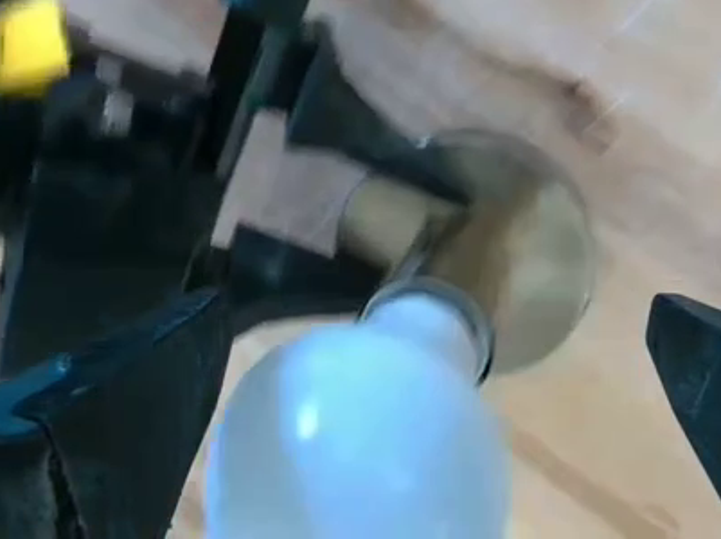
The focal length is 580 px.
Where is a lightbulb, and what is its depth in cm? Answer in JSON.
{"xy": [358, 448], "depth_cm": 9.9}
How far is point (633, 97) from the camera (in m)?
0.208
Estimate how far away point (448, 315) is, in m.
0.148
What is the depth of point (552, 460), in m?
0.255
